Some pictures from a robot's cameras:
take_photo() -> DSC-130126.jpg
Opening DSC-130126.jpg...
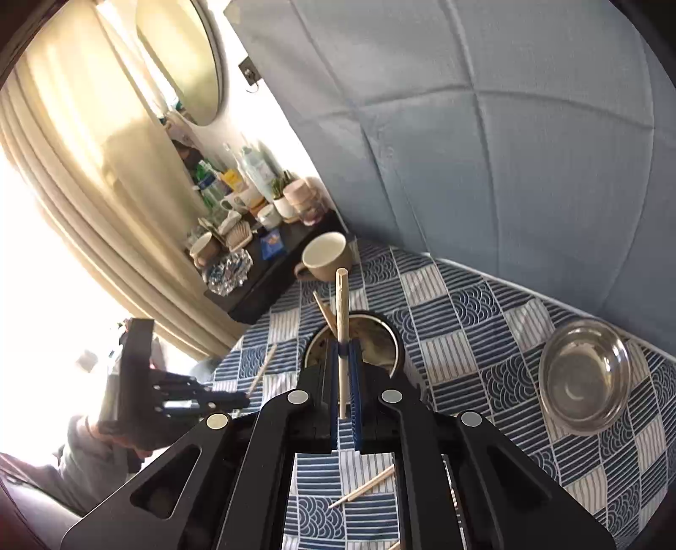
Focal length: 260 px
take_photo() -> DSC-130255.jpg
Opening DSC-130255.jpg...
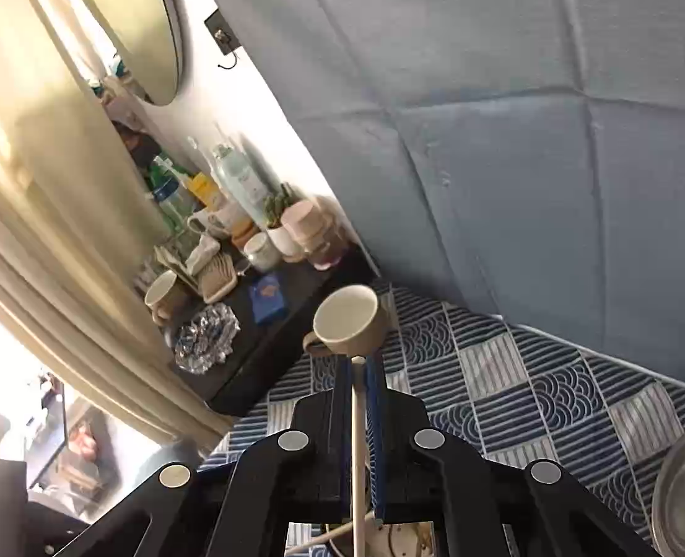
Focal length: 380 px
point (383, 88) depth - 31.8cm
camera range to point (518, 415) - 38.2cm
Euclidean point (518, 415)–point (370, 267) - 35.4cm
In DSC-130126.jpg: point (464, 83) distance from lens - 19.2cm
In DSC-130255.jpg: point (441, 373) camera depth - 47.0cm
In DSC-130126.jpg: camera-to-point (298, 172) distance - 59.9cm
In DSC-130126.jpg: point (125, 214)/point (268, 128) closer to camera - point (268, 128)
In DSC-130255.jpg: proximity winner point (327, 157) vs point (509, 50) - point (509, 50)
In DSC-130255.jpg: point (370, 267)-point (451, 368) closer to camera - point (451, 368)
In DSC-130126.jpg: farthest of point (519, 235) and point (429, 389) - point (429, 389)
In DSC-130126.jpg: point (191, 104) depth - 64.2cm
